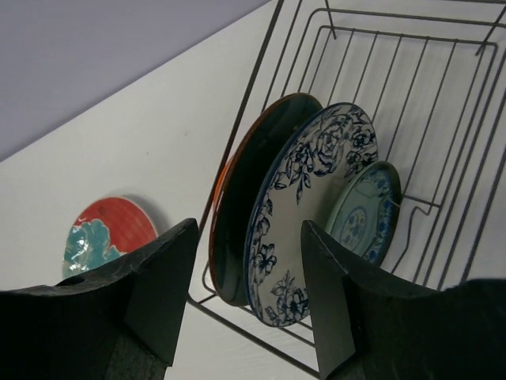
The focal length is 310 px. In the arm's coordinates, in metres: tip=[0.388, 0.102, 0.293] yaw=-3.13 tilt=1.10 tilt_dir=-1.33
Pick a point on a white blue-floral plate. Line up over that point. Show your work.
White blue-floral plate: pixel (308, 206)
Where the gripper would land: (342, 238)
Offset right in the image ≈ -0.009 m
Offset up in the image ≈ 0.027 m
Image right, in the arm's axes = (cos(yaw), sin(yaw)) = (cos(-3.13), sin(-3.13)) = (-1.000, -0.012)
Image up, in the arm's axes = (-sin(yaw), cos(yaw)) = (0.012, -1.000)
Move = offset right × image right + offset up × image up = -0.009 × (-1.000, -0.012) + 0.027 × (0.012, -1.000) = (0.009, -0.027) m
Goal = tip + move = (0.388, 0.102) + (0.009, -0.027) = (0.397, 0.075) m
Distance to move = √(0.009² + (-0.027)²) = 0.028 m
Lined up before the move (within 0.02 m)? 0.028 ≥ 0.02, so no
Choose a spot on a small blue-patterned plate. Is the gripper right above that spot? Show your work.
Small blue-patterned plate: pixel (368, 214)
Where the gripper would land: (342, 238)
Offset right in the image ≈ 0.036 m
Offset up in the image ≈ 0.024 m
Image right, in the arm's axes = (cos(yaw), sin(yaw)) = (cos(-3.13), sin(-3.13)) = (-1.000, -0.012)
Image up, in the arm's axes = (-sin(yaw), cos(yaw)) = (0.012, -1.000)
Move = offset right × image right + offset up × image up = 0.036 × (-1.000, -0.012) + 0.024 × (0.012, -1.000) = (-0.036, -0.024) m
Goal = tip + move = (0.388, 0.102) + (-0.036, -0.024) = (0.352, 0.078) m
Distance to move = √((-0.036)² + (-0.024)²) = 0.043 m
Lined up (within 0.02 m)? 0.043 ≥ 0.02, so no
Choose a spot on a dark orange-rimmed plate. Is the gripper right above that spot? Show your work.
Dark orange-rimmed plate: pixel (246, 214)
Where the gripper would land: (342, 238)
Offset right in the image ≈ -0.041 m
Offset up in the image ≈ 0.014 m
Image right, in the arm's axes = (cos(yaw), sin(yaw)) = (cos(-3.13), sin(-3.13)) = (-1.000, -0.012)
Image up, in the arm's axes = (-sin(yaw), cos(yaw)) = (0.012, -1.000)
Move = offset right × image right + offset up × image up = -0.041 × (-1.000, -0.012) + 0.014 × (0.012, -1.000) = (0.041, -0.014) m
Goal = tip + move = (0.388, 0.102) + (0.041, -0.014) = (0.429, 0.088) m
Distance to move = √(0.041² + (-0.014)²) = 0.043 m
Lined up (within 0.02 m)? 0.043 ≥ 0.02, so no
